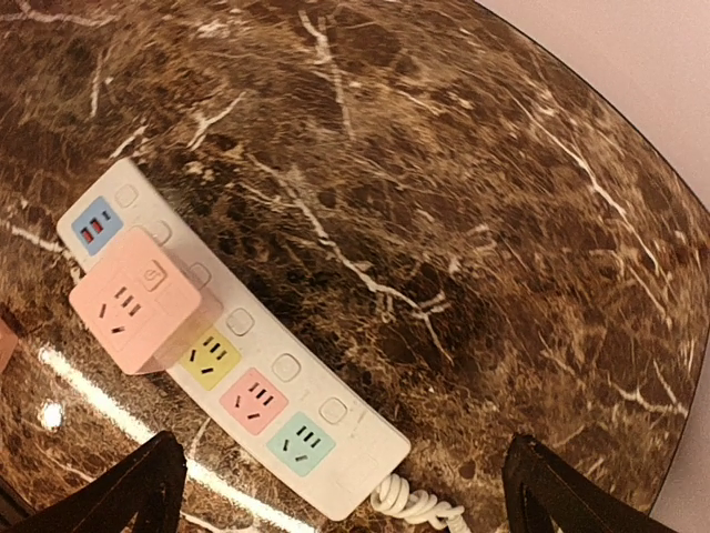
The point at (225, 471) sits 24 cm from the camera.
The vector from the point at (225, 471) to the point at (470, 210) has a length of 29 cm.
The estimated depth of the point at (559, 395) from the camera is 29 cm.
